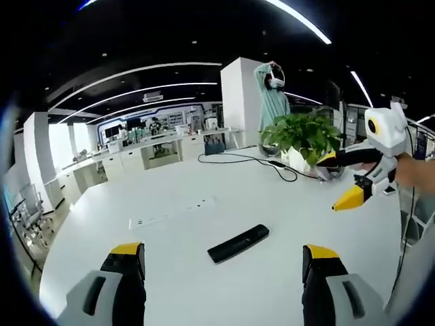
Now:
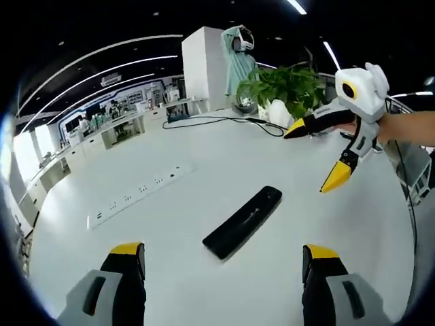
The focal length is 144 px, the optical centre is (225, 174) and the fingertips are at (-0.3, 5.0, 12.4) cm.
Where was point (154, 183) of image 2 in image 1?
[183, 209]
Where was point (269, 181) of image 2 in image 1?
[266, 221]
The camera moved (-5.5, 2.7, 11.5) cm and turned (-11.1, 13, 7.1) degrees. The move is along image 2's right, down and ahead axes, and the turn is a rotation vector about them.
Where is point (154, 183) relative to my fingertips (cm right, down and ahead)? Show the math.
Same point in image 1: (183, 209)
Lens distortion: small
Corrected for the turn = (183, 209) rotated by (11.1, -13, -7.1) degrees = (150, 190)
Shift in y = 190 - 183 = 7 px, too small to triangulate
Depth ~ 30.6 cm
Right of the camera ~ -16.4 cm
Down from the camera ~ 2.0 cm
Offset = (right, down, depth) - fingertips = (-16.4, 2.0, 30.6) - (-0.3, 5.0, 12.4) = (-16.1, -3.0, 18.2) cm
Between the fingers? no
